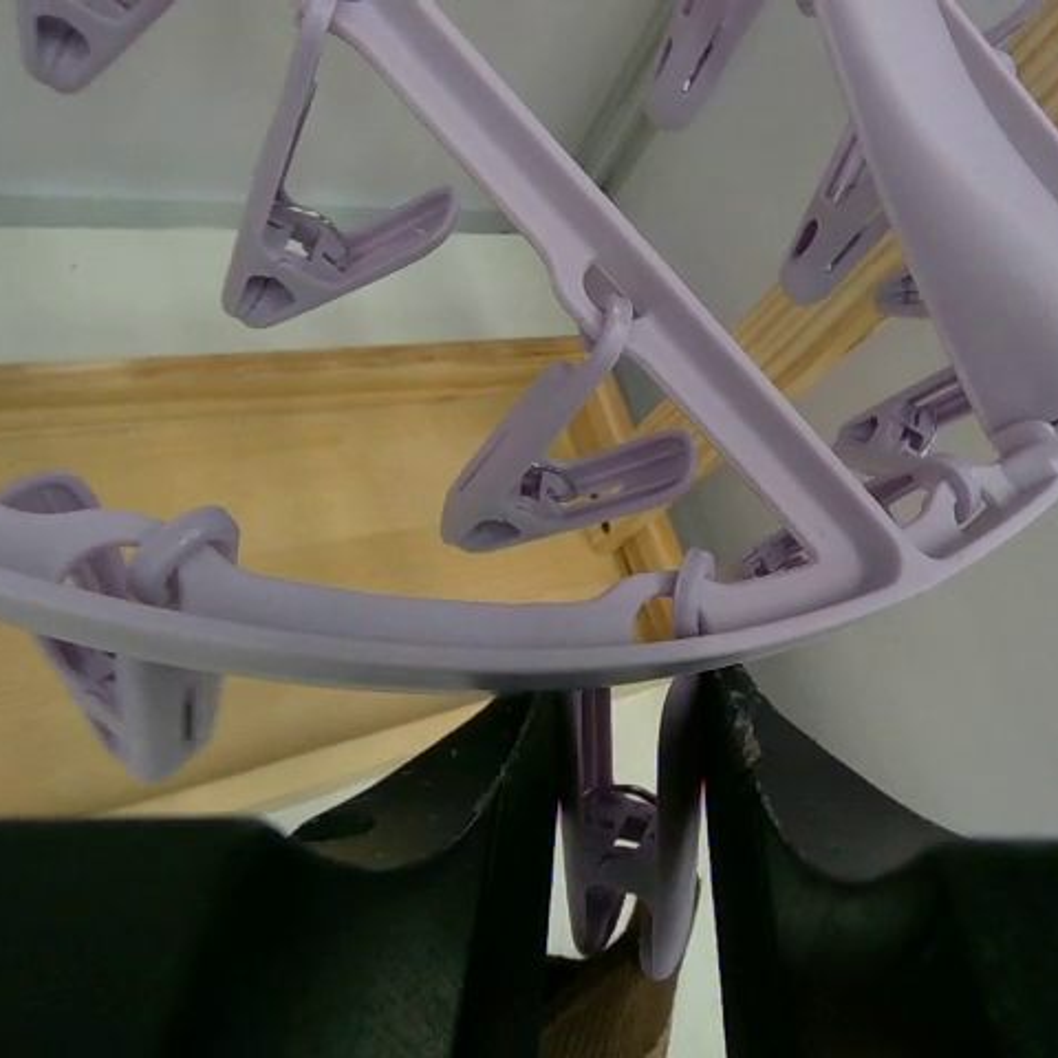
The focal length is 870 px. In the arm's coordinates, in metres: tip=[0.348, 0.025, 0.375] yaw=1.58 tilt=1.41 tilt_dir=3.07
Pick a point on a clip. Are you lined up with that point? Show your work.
Clip: pixel (651, 468)
Where the gripper would land if lowered vertically: (632, 653)
Error right in the picture ~ -0.002 m
Error up in the picture ~ 0.031 m
Picture right, in the arm's axes = (cos(yaw), sin(yaw)) = (cos(1.58), sin(1.58)) = (-0.009, 1.000)
Picture up, in the arm's axes = (-sin(yaw), cos(yaw)) = (-1.000, -0.009)
Move = error right * picture right + error up * picture up = -0.002 * (-0.009, 1.000) + 0.031 * (-1.000, -0.009) = (-0.031, -0.002) m
Goal = tip + move = (0.348, 0.025) + (-0.031, -0.002) = (0.317, 0.023) m
Length of the move = sqrt((-0.031)**2 + (-0.002)**2) = 0.031 m
Lined up (within 0.02 m)? 0.031 >= 0.02, so no
